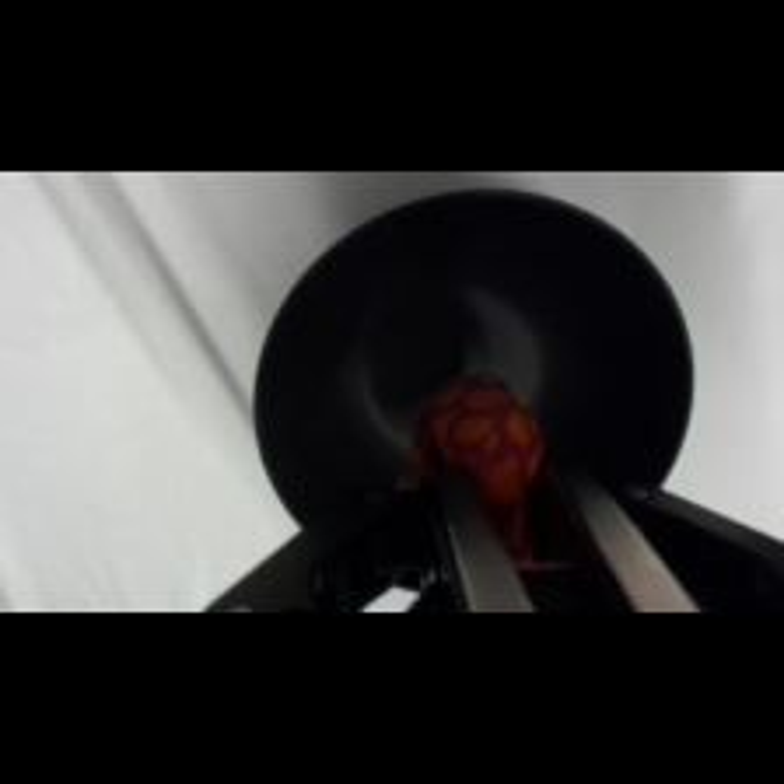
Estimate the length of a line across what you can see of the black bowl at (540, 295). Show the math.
Actual size: about 16.1 cm
Edges: (261, 372), (682, 325)
Size in pixels = sqrt((682 - 261)^2 + (372 - 325)^2) = 424 px
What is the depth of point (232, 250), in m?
0.205
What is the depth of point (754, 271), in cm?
21.3
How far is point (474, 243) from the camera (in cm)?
18.2
